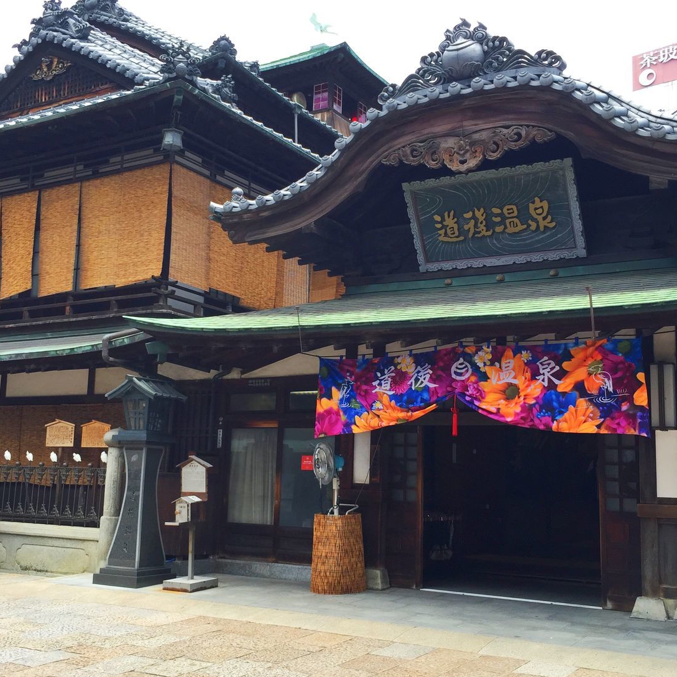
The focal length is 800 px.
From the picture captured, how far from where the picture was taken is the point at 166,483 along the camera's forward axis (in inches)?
516

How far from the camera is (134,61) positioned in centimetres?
1801

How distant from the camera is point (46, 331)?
16385 mm

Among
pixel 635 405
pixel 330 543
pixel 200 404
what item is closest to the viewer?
pixel 635 405

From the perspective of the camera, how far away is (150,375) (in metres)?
13.1

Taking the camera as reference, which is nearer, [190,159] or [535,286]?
[535,286]

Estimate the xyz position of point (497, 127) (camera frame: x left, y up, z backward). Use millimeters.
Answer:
(-2228, 2952, -11155)

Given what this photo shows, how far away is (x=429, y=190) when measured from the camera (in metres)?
12.3

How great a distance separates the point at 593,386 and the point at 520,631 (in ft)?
10.1

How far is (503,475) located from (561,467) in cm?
130

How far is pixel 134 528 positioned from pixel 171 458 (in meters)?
2.10

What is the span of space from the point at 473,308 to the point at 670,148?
3253mm

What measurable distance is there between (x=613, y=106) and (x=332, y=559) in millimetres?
7282

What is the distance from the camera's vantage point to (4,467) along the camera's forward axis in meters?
15.0

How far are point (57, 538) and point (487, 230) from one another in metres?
8.85

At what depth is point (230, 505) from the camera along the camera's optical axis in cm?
1398

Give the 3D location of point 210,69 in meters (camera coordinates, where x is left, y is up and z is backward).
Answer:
(2.92, 6.13, -18.01)

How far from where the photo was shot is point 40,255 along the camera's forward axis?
1673cm

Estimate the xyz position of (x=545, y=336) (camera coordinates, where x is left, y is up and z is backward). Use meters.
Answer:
(-2.95, 0.03, -11.41)

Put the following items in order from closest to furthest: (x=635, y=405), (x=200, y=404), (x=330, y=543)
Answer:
(x=635, y=405), (x=330, y=543), (x=200, y=404)

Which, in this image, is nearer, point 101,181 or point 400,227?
point 400,227

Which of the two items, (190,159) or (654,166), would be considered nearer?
(654,166)

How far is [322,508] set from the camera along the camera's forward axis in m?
13.0
